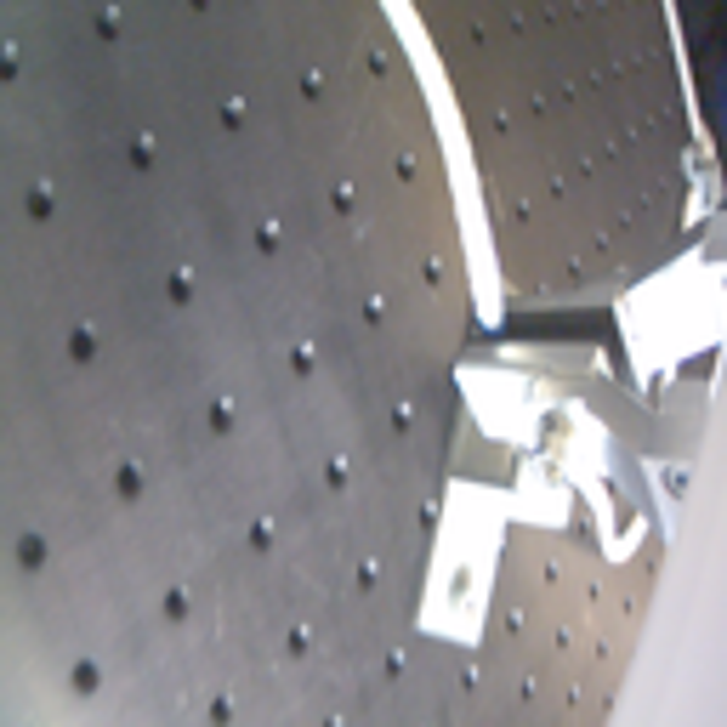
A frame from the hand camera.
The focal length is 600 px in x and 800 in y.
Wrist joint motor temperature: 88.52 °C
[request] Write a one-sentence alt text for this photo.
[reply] A blurry close-up of a dotted gray surface with a bright bracket-like part and a curved white strip.
[request] distance from camera to point (252, 468)? Give it in centimetres. Answer in JSON.
[reply] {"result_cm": 14.2}
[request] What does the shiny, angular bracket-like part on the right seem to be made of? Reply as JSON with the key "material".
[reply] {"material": "metal"}
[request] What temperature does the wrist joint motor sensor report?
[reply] The wrist joint motor sensor reports 88.52 °C.
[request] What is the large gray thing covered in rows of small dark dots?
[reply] A perforated-looking panel
[request] camera to the fixture at (479, 536) distance pls
Give it in centimetres. Answer in JSON.
[reply] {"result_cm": 18.5}
